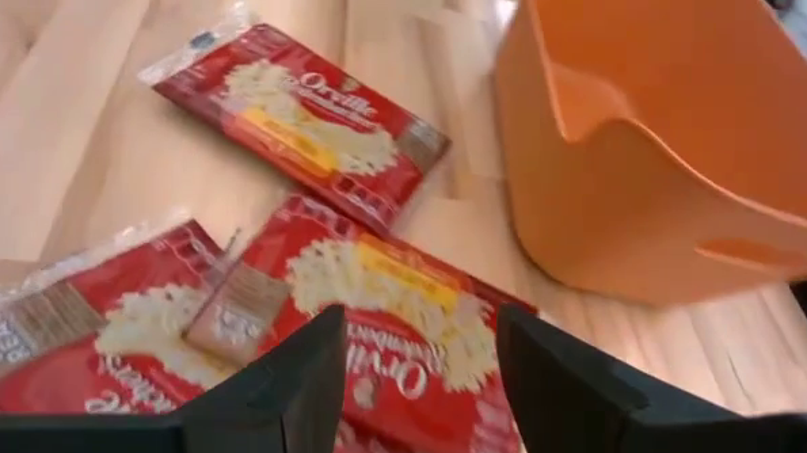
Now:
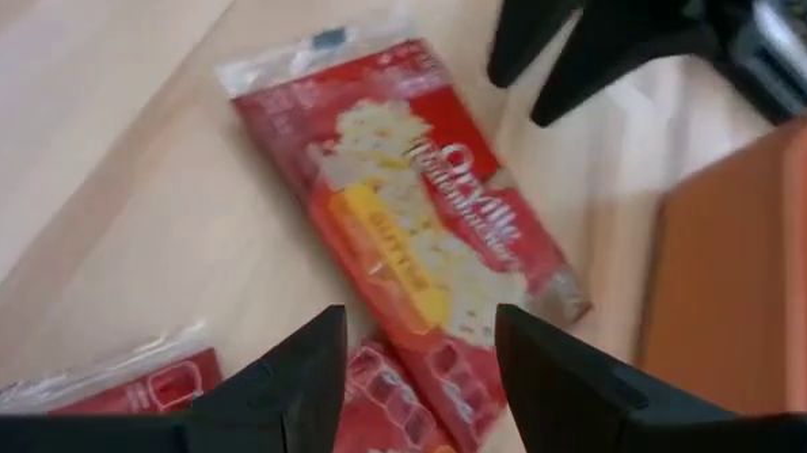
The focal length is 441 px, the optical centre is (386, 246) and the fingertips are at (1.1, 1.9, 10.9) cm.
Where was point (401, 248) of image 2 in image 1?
[292, 134]
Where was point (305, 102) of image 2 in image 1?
[199, 76]
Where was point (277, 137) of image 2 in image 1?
[189, 97]
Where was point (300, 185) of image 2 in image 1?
[213, 117]
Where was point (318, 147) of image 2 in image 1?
[216, 96]
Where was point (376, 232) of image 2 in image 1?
[271, 130]
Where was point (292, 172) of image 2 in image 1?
[205, 113]
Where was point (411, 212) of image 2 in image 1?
[291, 114]
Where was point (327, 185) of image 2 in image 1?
[230, 113]
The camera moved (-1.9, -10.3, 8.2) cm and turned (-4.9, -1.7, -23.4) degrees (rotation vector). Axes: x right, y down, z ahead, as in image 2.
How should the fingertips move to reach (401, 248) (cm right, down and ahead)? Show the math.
In image 1: (292, 134)
Lens distortion: small
Corrected for the turn = (292, 134) rotated by (4.9, 1.7, 23.4) degrees = (364, 68)
Shift in y = 68 - 248 = -180 px
Pixels from centre = 68 - 246 = -178 px
Depth = (focal length * move down - pixels from centre * move ahead) / shift = (441 * (-10.3) - (-178) * 8.2) / (-180) = (-4542.3 - (-1459.6)) / (-180) = -3082.7 / (-180) = 17.1 cm
Right of the camera = (x - centre x) * depth / focal length = (401 - 386) * 17.1 / 441 = 0.6 cm
Down from the camera = (y - centre y) * depth / focal length = (248 - 246) * 17.1 / 441 = 0.1 cm
Offset = (right, down, depth) - fingertips = (0.6, 0.1, 17.1) - (1.1, 1.9, 10.9) = (-0.5, -1.8, 6.2) cm
Between the fingers? no
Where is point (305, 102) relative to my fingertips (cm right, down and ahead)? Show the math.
In image 1: (199, 76)
Lens distortion: small
Corrected for the turn = (199, 76) rotated by (4.9, 1.7, 23.4) degrees = (299, -27)
Shift in y = -27 - 102 = -129 px
Pixels from centre = -27 - 246 = -273 px
Depth = (focal length * move down - pixels from centre * move ahead) / shift = (441 * (-10.3) - (-273) * 8.2) / (-129) = (-4542.3 - (-2238.6)) / (-129) = -2303.7 / (-129) = 17.9 cm
Right of the camera = (x - centre x) * depth / focal length = (305 - 386) * 17.9 / 441 = -3.3 cm
Down from the camera = (y - centre y) * depth / focal length = (102 - 246) * 17.9 / 441 = -5.8 cm
Offset = (right, down, depth) - fingertips = (-3.3, -5.8, 17.9) - (1.1, 1.9, 10.9) = (-4.4, -7.7, 7.0) cm
Between the fingers? no
